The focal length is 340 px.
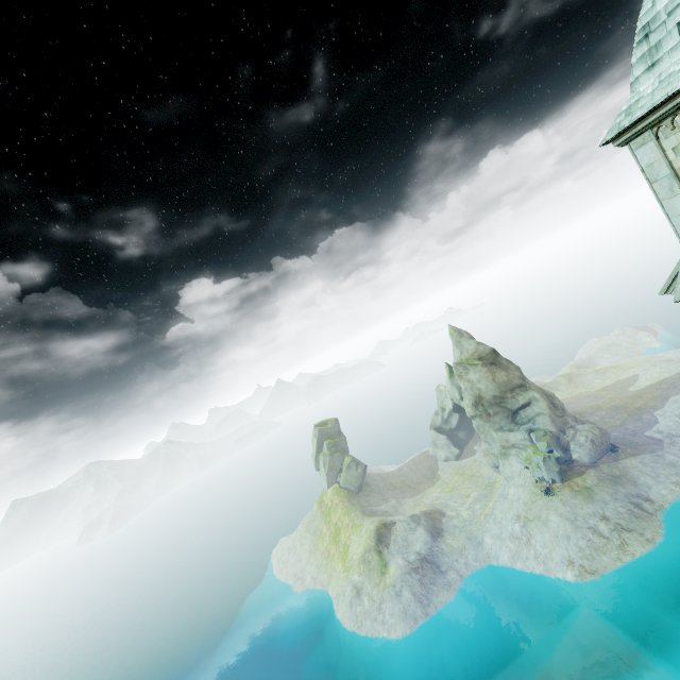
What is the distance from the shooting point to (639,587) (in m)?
40.6

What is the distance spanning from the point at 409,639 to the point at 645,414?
5711 cm

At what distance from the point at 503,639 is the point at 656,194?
5485 cm

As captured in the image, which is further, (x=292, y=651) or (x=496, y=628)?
(x=292, y=651)

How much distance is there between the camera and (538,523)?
4988 centimetres

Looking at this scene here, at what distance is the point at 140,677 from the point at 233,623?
24938mm

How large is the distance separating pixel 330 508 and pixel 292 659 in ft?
83.2

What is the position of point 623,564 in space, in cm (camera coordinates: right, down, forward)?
(3550, 2817, 4262)

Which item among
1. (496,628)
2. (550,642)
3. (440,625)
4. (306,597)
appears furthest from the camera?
(306,597)

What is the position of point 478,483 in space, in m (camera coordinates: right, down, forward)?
(28.47, 29.56, 69.81)

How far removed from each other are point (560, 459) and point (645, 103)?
57450 mm

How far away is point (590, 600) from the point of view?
4150 cm

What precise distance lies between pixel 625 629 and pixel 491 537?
1803 centimetres

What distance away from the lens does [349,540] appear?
6688 centimetres

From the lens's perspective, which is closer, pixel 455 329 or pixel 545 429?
pixel 545 429

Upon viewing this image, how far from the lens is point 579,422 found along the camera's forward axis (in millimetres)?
60719

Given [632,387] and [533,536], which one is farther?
[632,387]

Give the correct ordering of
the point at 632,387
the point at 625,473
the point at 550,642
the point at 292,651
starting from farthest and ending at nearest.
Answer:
the point at 632,387 > the point at 292,651 > the point at 625,473 > the point at 550,642

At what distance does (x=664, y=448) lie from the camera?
5550 centimetres

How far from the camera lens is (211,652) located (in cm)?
7306

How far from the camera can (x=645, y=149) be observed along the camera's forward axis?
38.9ft

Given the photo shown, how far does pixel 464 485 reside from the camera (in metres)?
71.9

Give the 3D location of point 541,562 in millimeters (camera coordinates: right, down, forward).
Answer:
(28073, 31036, 47406)
